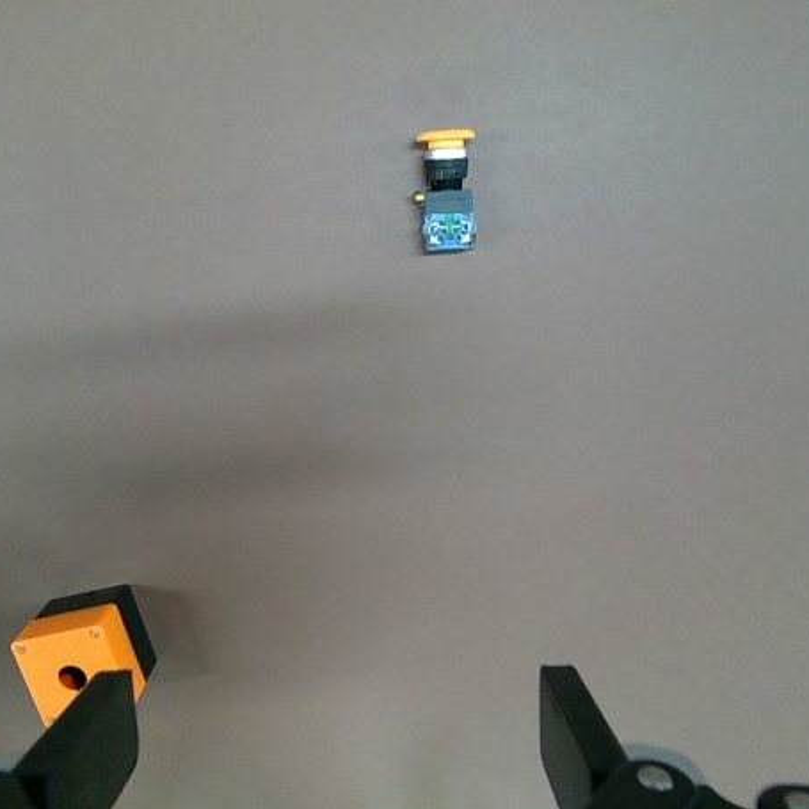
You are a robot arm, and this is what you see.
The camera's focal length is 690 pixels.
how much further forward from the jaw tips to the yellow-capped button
31.5 cm
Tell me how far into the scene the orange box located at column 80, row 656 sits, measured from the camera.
51.0 cm
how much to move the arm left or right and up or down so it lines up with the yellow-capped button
Right by 5.5 cm / up by 18.7 cm
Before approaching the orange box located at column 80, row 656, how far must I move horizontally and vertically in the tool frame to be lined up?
Left by 21.1 cm / down by 14.9 cm
